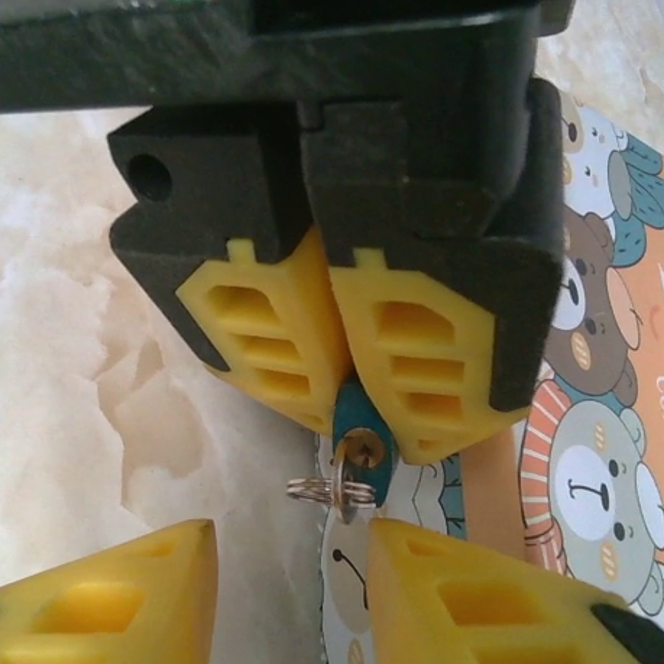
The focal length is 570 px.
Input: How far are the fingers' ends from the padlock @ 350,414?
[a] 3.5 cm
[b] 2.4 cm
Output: [b] 2.4 cm
